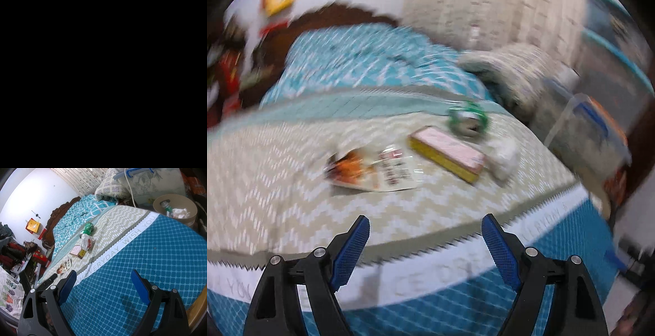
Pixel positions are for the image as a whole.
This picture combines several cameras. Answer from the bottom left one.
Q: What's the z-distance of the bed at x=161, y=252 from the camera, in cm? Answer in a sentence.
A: The camera sees the bed at x=161, y=252 at a depth of 14.2 cm.
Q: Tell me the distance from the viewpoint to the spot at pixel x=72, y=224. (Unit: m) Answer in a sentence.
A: The spot at pixel x=72, y=224 has a depth from the camera of 1.265 m.
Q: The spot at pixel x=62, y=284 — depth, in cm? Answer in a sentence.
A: The spot at pixel x=62, y=284 lies at roughly 7.7 cm from the camera.
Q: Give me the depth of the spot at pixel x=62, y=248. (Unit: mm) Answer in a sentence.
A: From the lens, the spot at pixel x=62, y=248 is about 598 mm away.
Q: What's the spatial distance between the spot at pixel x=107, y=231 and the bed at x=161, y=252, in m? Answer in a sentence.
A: The vector from the spot at pixel x=107, y=231 to the bed at x=161, y=252 has a length of 0.240 m.
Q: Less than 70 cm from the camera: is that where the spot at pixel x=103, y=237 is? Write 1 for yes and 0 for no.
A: 1
